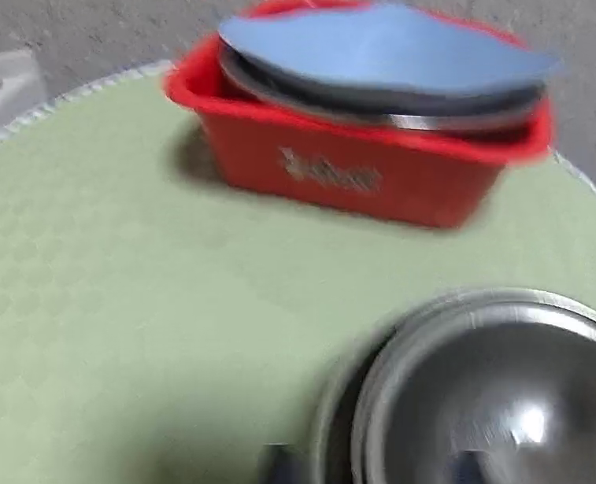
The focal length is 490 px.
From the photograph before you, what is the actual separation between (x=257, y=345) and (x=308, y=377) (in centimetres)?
4.0

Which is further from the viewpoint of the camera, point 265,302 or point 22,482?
point 265,302

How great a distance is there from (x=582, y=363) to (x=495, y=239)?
0.606 ft

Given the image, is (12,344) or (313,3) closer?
(12,344)

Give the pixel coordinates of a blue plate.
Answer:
[379, 56]

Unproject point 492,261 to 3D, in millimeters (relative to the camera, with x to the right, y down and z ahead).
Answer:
(154, 13, 373)

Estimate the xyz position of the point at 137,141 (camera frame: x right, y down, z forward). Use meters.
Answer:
(-0.156, -0.100, 0.454)

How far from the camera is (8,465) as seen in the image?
0.788 feet

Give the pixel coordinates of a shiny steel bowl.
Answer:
[536, 402]

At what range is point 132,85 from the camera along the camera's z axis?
52.7 centimetres

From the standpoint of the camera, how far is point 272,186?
0.40 m

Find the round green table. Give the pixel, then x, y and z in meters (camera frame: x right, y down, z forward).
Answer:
(56, 339), at (-0.168, 0.059, 0.307)

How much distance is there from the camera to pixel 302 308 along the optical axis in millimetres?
336

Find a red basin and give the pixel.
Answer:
(371, 174)

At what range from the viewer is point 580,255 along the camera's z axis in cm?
38.6

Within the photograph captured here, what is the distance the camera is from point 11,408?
0.875ft

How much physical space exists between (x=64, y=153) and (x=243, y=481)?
0.35 meters

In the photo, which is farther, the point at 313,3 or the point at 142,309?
the point at 313,3

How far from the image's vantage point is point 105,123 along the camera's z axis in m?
0.47

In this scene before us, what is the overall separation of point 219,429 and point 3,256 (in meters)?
0.23

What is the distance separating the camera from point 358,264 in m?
0.36
